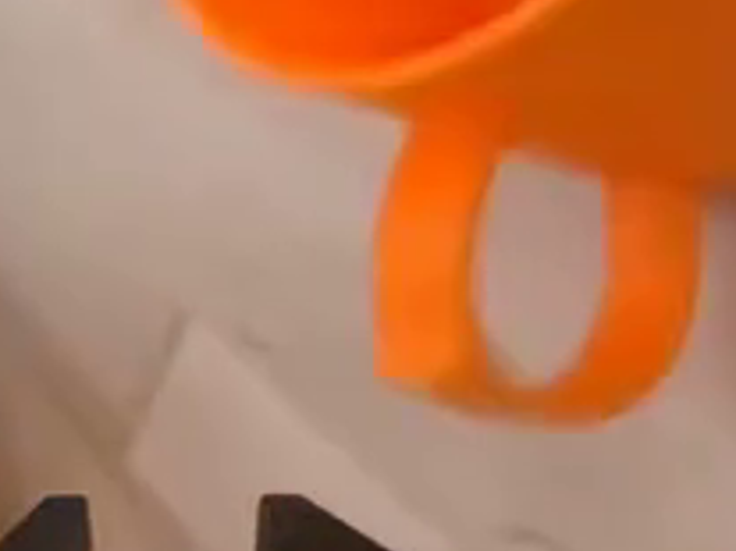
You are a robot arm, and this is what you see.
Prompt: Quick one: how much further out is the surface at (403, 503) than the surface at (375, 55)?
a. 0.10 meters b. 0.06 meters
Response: b.

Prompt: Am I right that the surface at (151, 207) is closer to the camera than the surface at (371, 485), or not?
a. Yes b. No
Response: b.

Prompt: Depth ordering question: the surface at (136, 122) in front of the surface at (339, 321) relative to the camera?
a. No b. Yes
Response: a.

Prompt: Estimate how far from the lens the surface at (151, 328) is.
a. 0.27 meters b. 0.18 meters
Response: a.

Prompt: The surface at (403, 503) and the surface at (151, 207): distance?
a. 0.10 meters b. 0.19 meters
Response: a.

